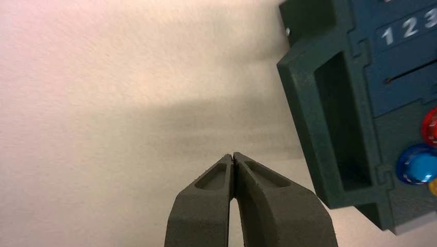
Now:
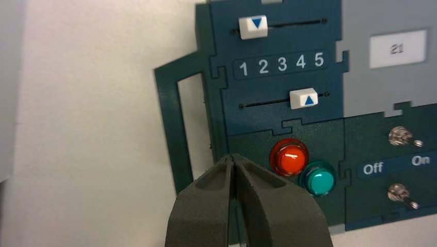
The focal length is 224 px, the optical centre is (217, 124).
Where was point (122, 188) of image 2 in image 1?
[45, 229]
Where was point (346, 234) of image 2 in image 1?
hidden
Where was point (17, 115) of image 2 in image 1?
out of view
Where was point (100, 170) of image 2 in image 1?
[11, 219]
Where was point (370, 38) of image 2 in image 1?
out of view
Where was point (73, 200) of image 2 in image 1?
out of view
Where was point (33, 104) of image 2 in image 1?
out of view
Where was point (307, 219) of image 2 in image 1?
on the gripper
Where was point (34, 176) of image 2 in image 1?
out of view
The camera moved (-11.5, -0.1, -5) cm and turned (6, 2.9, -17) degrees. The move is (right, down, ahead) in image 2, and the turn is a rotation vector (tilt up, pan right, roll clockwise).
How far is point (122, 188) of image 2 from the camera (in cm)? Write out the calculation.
In image 1: (45, 229)
Lens distortion: small
Without the rotation = (45, 229) rotated by (-6, -2.9, 17) degrees = (-12, 201)
Disparity in x = -12 − 122 = -134 px
Pixels from centre = -12 − 217 = -229 px
Depth = (focal length × move right − pixels from centre × move ahead) / disparity = (224 × (-11.5) − (-229) × (-5)) / (-134) = (-2576 − 1145) / (-134) = -3721 / (-134) = 27.8 cm
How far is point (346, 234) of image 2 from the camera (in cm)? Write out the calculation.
In image 1: hidden, so can't triangulate
Depth ≈ 31.7 cm
